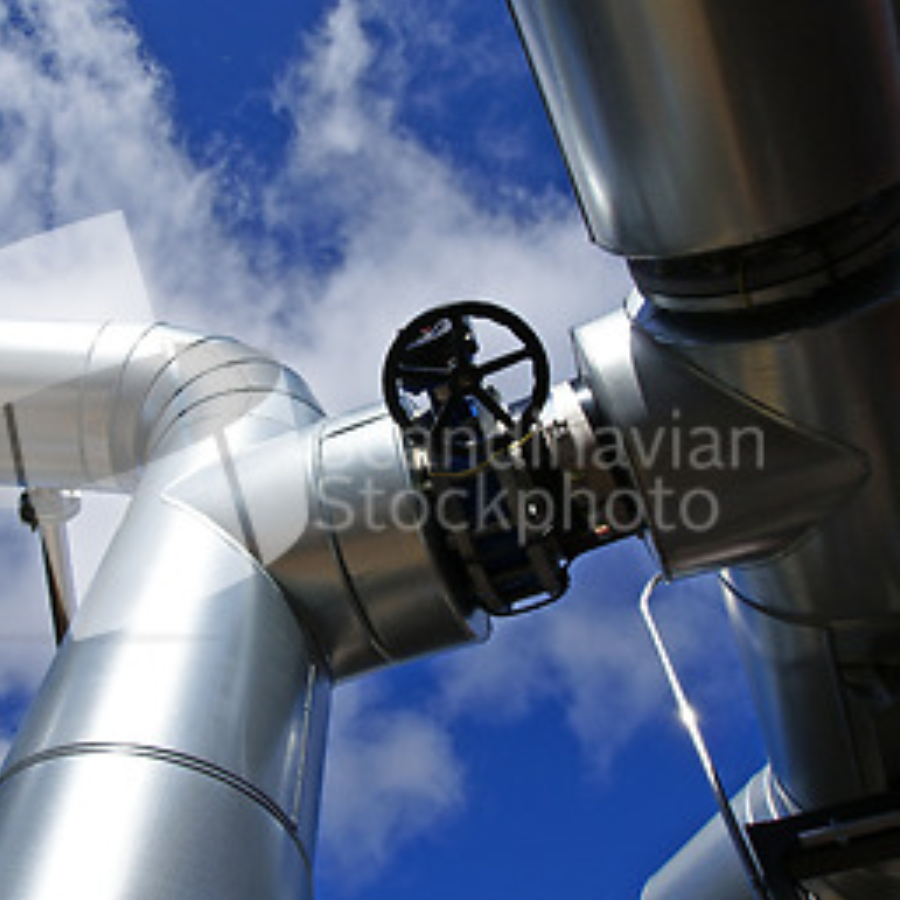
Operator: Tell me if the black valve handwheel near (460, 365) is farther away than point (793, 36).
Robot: yes
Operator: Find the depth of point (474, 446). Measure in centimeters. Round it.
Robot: 240 centimeters
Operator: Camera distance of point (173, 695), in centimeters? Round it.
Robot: 217 centimeters
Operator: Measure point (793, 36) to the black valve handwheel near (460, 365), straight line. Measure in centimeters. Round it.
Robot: 83 centimeters
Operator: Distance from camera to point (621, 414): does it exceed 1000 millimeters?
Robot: yes
